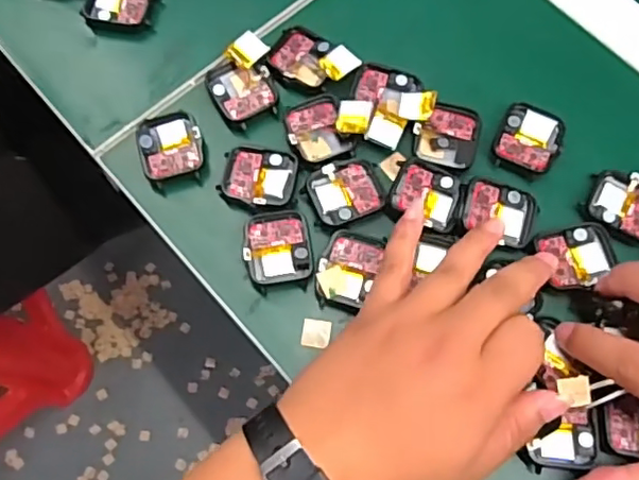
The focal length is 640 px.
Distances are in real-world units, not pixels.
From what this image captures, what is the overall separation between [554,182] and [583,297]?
0.072 metres

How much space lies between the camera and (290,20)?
1.359 ft

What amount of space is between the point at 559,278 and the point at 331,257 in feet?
0.424

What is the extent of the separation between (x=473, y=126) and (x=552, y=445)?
18.8 centimetres

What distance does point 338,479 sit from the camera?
282 millimetres

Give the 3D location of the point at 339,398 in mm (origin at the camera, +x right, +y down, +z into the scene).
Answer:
(9, 73, 291)

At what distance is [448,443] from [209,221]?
0.614ft

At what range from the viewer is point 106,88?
410 millimetres

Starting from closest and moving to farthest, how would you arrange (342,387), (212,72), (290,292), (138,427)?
(342,387)
(290,292)
(212,72)
(138,427)

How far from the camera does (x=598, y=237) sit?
0.366m

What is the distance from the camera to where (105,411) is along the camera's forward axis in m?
1.040

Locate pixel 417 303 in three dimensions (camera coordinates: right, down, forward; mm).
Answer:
(50, 32, 323)

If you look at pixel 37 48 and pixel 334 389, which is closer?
pixel 334 389

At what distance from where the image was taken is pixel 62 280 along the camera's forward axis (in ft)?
3.636

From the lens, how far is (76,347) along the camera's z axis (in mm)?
1036

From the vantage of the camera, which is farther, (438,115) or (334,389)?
(438,115)

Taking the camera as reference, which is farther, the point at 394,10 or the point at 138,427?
the point at 138,427

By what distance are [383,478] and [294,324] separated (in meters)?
0.104

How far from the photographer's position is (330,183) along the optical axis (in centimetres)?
38.1

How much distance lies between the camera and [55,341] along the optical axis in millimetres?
985

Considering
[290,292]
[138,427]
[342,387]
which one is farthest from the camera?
[138,427]

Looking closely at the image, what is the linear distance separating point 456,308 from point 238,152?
164mm

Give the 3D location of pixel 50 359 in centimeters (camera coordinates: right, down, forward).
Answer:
(-41.1, 18.2, 96.9)
